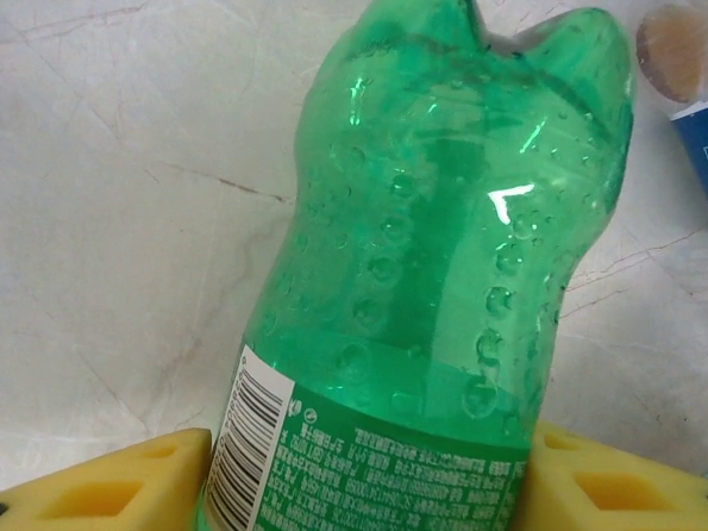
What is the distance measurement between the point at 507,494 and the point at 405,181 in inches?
1.96

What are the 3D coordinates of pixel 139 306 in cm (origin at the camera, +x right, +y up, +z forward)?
(-5.5, -1.1, 11.8)

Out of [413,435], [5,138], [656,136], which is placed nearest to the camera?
[413,435]

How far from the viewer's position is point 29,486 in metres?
0.066

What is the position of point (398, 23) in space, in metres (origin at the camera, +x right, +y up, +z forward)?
(0.007, 0.036, 0.070)

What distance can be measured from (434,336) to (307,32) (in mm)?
95

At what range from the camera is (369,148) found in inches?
2.70

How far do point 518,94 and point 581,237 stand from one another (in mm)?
24

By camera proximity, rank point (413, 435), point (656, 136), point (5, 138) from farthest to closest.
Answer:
point (656, 136) > point (5, 138) > point (413, 435)

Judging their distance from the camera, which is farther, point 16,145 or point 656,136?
point 656,136

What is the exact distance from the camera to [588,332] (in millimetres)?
132

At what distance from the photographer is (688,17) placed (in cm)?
13.5

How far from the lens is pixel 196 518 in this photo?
81 millimetres

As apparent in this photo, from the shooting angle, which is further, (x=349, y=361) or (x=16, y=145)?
(x=16, y=145)

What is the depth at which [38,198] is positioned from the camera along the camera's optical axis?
0.377 feet

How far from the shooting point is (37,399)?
11.5cm

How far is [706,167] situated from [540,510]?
0.306 feet

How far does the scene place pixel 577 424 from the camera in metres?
0.132

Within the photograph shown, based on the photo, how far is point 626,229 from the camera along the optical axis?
13.4cm

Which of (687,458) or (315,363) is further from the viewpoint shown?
(687,458)

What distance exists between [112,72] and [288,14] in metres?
0.047

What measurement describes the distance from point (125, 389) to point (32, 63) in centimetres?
8.5

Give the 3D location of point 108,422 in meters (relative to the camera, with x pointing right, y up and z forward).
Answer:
(-0.063, -0.040, 0.117)
